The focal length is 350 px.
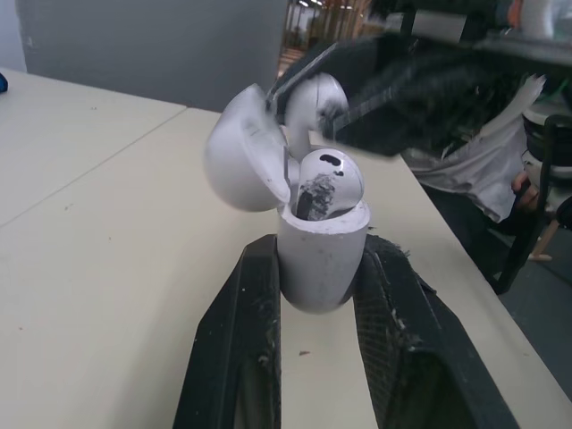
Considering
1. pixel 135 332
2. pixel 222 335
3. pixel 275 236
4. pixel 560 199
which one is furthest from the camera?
pixel 560 199

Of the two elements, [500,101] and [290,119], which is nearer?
[290,119]

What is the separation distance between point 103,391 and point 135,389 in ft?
0.046

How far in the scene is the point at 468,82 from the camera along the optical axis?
0.398 ft

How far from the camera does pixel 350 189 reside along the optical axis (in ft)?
0.238

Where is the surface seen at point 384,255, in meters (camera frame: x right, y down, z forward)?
(0.022, 0.009, 0.075)

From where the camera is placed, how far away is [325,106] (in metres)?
0.094

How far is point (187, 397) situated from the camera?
0.178 feet

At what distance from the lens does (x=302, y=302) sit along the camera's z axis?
80mm

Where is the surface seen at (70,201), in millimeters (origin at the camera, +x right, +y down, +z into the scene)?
(-182, -10, 302)

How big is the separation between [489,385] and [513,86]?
112 mm

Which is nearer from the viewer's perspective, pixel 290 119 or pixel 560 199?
pixel 290 119

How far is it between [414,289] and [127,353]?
16.9 cm

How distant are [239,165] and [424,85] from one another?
0.075 metres

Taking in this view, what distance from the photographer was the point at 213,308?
0.066 meters

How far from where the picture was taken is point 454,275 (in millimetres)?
307

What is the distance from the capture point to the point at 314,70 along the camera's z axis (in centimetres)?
10.0

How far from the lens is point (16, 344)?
17.7 centimetres

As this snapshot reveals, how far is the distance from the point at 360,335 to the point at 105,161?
0.386m

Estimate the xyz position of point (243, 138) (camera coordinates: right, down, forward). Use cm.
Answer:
(-0.8, -1.5, 7.3)

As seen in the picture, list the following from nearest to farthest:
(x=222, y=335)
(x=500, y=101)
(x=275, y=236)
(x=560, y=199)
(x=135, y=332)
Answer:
(x=222, y=335) → (x=275, y=236) → (x=500, y=101) → (x=135, y=332) → (x=560, y=199)

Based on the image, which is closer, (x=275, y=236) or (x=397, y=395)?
(x=397, y=395)

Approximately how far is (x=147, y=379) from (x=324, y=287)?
0.140m
